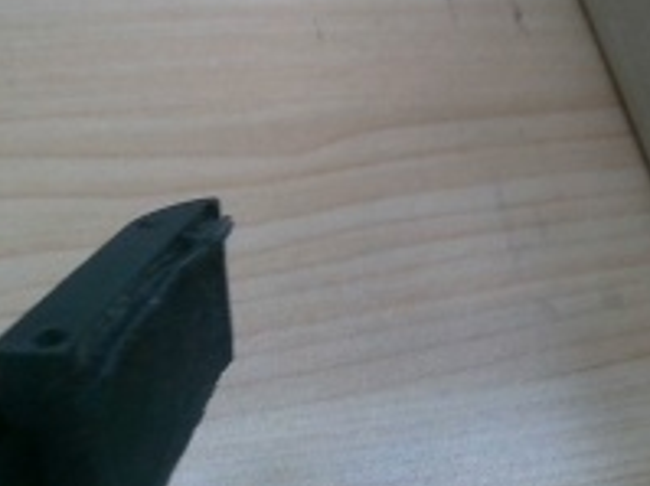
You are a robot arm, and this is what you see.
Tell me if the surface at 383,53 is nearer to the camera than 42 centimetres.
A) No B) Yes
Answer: B
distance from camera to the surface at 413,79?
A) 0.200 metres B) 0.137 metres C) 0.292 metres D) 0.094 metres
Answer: A
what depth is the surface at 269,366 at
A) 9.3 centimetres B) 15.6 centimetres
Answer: B
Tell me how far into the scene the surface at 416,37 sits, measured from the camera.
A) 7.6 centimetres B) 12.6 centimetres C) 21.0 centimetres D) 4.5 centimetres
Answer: C
